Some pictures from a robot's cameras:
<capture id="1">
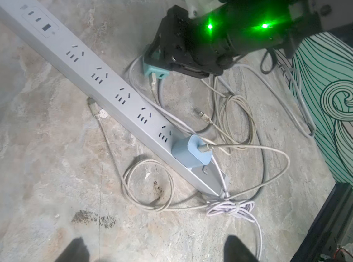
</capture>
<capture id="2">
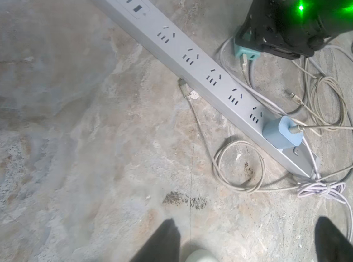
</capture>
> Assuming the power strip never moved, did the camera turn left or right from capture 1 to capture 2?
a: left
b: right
a
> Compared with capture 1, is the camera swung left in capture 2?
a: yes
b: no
a
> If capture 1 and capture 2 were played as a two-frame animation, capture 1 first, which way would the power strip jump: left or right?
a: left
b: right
b
